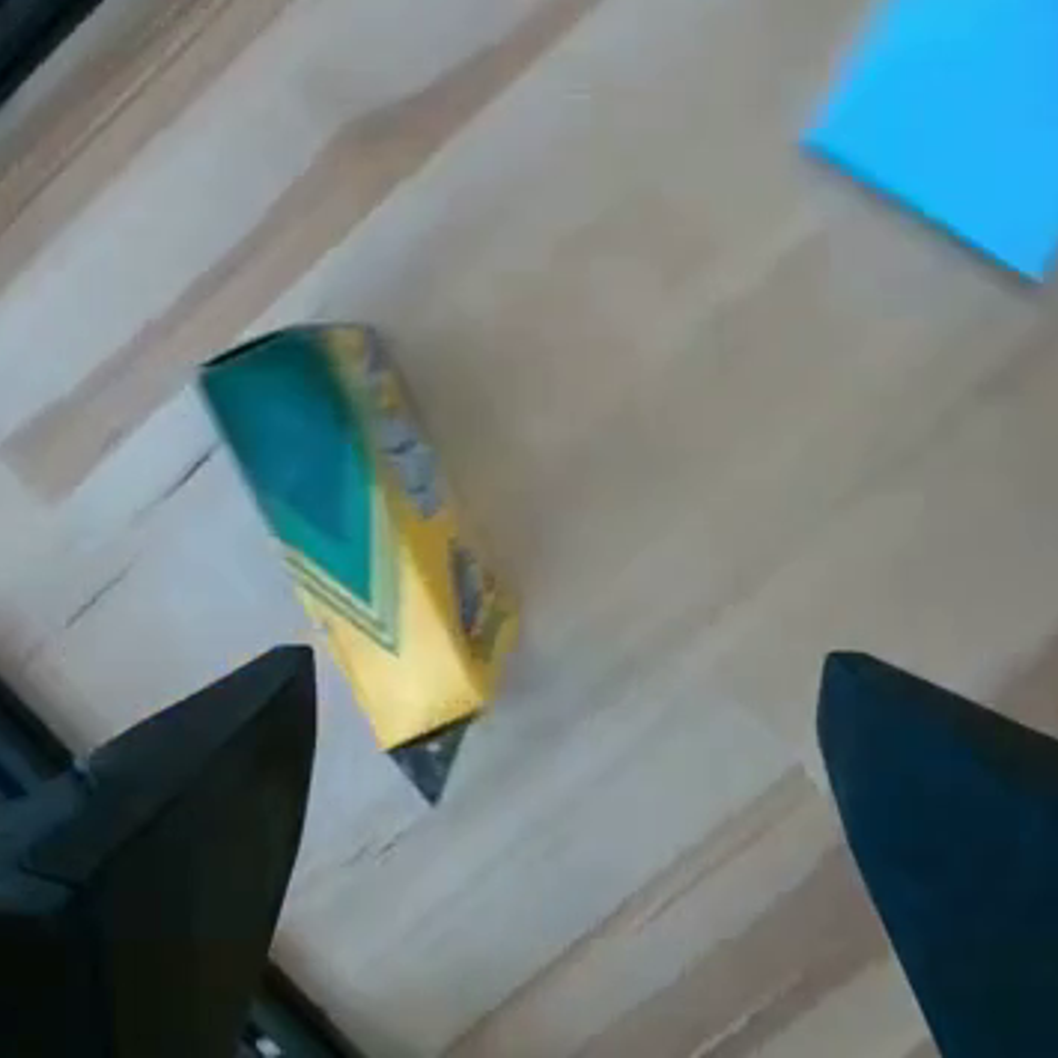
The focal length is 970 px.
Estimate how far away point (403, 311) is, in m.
0.287
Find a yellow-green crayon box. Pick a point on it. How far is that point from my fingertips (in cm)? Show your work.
Where the fingertips would meet: pixel (591, 699), depth: about 11.0 cm
Yellow-green crayon box: pixel (406, 597), depth: about 22.4 cm
Forward = object depth - fingertip depth = 22.4 - 11.0 = 11.4 cm
Right of the fingertips: about -3.2 cm
Down from the fingertips: about -0.4 cm
Total distance = sqrt(forward^2 + right^2 + down^2) = sqrt(11.4^2 + (-3.2)^2 + (-0.4)^2) = 11.8 cm
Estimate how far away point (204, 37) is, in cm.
27.8
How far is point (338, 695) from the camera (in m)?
0.304
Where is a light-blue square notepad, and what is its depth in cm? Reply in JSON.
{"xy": [1008, 78], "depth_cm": 26.6}
